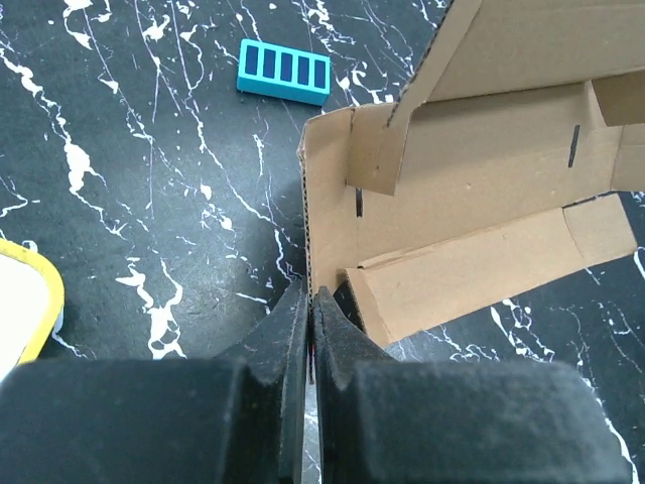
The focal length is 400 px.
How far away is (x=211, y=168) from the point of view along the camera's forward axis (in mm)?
231

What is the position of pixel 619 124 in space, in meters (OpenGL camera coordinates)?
(0.187, 0.074, -0.241)

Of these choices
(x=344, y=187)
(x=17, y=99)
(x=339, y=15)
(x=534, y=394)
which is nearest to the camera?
(x=534, y=394)

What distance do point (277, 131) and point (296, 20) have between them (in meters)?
0.09

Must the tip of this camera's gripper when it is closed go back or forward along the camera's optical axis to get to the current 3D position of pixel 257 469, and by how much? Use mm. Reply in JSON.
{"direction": "back", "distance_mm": 98}

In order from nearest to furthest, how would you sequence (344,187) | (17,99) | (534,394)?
(534,394) < (344,187) < (17,99)

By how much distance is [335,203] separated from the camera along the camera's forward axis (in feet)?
0.60

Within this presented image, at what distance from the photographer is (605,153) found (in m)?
0.25

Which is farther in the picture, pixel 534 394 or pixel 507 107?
pixel 507 107

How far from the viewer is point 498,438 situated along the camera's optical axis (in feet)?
0.10

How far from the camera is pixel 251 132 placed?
244 mm

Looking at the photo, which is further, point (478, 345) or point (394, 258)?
point (478, 345)

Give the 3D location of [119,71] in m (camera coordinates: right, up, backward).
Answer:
(-0.115, 0.102, -0.231)

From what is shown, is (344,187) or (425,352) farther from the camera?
(425,352)

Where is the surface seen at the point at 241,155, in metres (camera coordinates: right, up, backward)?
(-0.044, 0.053, -0.238)

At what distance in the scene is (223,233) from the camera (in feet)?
0.73

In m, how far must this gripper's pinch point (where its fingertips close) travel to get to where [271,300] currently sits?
0.08

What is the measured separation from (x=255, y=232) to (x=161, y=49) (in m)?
0.13

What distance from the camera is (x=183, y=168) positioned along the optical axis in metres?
0.23

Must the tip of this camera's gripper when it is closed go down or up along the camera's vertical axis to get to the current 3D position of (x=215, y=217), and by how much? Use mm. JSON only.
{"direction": "up", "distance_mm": 34}

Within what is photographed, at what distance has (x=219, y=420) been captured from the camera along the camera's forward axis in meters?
0.03

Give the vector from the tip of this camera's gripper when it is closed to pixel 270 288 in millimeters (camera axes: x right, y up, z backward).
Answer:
(-23, -6, -73)

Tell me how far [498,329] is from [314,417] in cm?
13.3

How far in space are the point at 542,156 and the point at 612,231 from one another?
92 mm

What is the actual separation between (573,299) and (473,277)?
9.7 cm

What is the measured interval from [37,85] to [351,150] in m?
0.18

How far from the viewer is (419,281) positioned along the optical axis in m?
0.23
